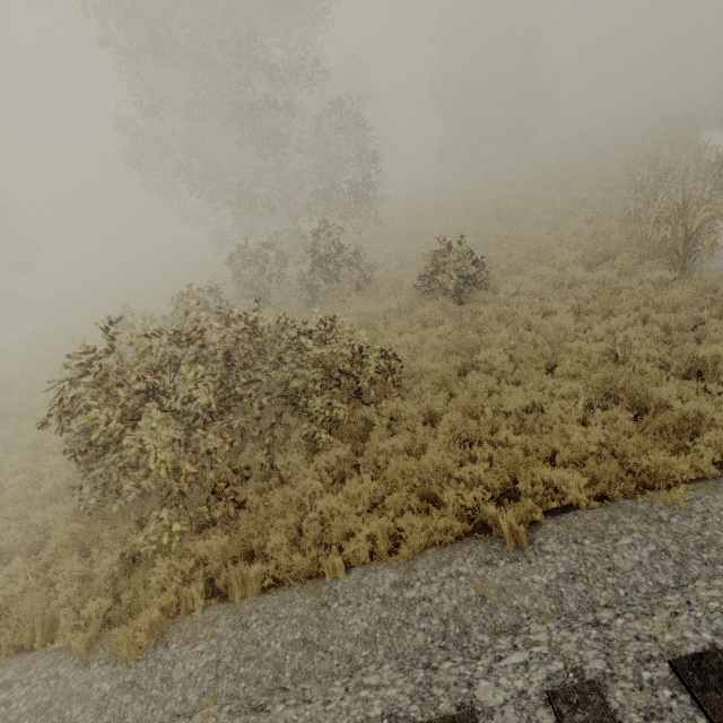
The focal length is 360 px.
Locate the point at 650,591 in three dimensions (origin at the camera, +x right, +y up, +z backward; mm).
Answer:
(2868, -2284, -3592)

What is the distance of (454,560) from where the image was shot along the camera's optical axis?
14.3 ft

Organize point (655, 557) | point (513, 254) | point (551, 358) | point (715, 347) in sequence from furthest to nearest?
point (513, 254), point (551, 358), point (715, 347), point (655, 557)

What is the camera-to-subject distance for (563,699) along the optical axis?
2.95 m

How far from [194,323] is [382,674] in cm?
561

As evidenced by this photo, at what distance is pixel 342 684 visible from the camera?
3.52 meters

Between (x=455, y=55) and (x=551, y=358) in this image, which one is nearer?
(x=551, y=358)

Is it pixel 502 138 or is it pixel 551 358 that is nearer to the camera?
pixel 551 358

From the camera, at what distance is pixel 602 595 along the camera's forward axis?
3656mm

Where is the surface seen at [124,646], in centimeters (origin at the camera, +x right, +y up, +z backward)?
(-273, -329, -418)

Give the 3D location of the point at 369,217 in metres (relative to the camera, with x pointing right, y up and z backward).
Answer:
(0.50, 8.54, -21.44)

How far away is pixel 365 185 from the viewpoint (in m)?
20.6

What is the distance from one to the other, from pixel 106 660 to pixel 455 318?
385 inches

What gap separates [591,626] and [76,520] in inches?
333

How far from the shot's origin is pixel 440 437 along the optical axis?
19.7 ft

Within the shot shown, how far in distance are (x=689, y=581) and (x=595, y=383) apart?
336 centimetres

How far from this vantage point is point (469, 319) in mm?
9859

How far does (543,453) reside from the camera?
527cm

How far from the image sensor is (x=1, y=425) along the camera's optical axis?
38.6ft

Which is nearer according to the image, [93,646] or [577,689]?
[577,689]

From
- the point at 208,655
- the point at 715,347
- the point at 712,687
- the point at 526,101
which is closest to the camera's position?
the point at 712,687
